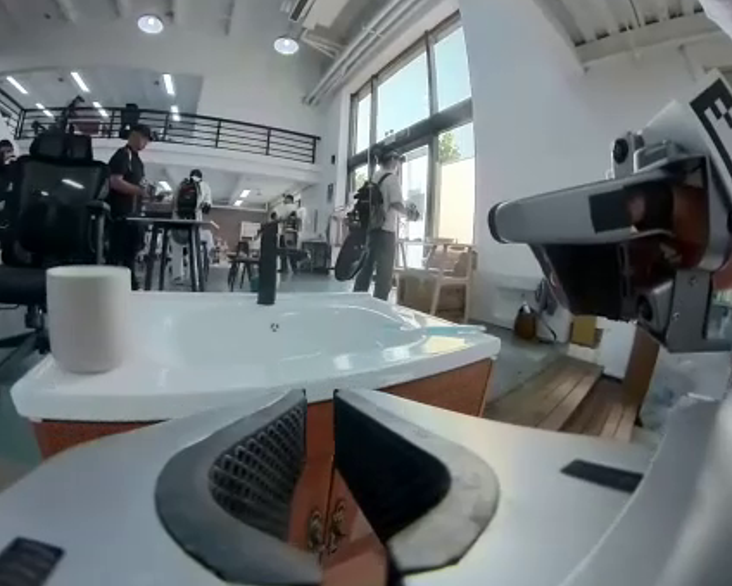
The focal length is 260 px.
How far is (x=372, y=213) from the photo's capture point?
2.365 meters

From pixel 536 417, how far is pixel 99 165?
2616mm

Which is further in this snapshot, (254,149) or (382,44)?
(254,149)

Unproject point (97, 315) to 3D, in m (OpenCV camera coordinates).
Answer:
(-0.233, 0.028, 0.159)

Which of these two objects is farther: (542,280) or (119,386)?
(542,280)

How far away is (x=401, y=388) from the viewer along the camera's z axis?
0.328 meters

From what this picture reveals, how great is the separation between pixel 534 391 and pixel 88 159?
112.21 inches

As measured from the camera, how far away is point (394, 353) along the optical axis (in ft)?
1.161

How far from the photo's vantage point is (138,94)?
454.7 cm

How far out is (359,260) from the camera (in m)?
2.535

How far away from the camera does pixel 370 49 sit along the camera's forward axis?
409.7cm

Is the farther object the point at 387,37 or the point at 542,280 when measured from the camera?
the point at 387,37

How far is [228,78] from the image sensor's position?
4661 millimetres

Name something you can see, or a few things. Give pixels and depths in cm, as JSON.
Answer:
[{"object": "white cylinder", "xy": [88, 320], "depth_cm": 15.2}]

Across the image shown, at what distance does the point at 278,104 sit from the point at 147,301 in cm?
736.3

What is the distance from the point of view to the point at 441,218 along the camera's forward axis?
12.779 feet

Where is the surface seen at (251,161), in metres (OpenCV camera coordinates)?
(-2.710, -3.166, 5.382)

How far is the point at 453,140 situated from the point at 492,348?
404.7 centimetres
